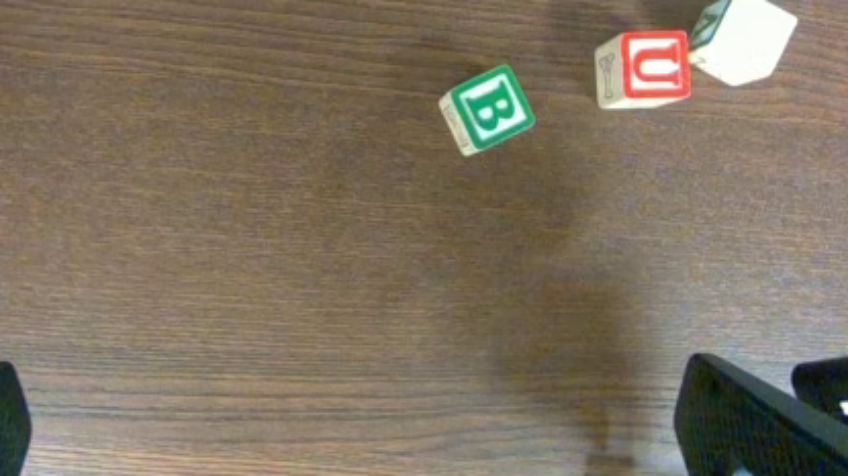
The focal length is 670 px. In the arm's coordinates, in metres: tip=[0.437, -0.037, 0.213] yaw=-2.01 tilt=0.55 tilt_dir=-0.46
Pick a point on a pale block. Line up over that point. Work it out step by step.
Pale block: pixel (744, 29)
Spot straight below the gripper: (349, 276)
Error right in the picture ~ 0.176 m
Error up in the picture ~ 0.114 m
Picture right, in the arm's axes = (cos(yaw), sin(yaw)) = (cos(-2.01), sin(-2.01)) = (-0.425, -0.905)
Picture up, in the arm's axes = (-sin(yaw), cos(yaw)) = (0.905, -0.425)
Move = error right * picture right + error up * picture up = 0.176 * (-0.425, -0.905) + 0.114 * (0.905, -0.425) = (0.028, -0.208) m
New position = tip + move = (0.437, -0.037) + (0.028, -0.208) = (0.465, -0.245) m
Distance to move = sqrt(0.028**2 + (-0.208)**2) = 0.210 m
Already lined up (within 0.02 m)? 0.210 >= 0.02, so no
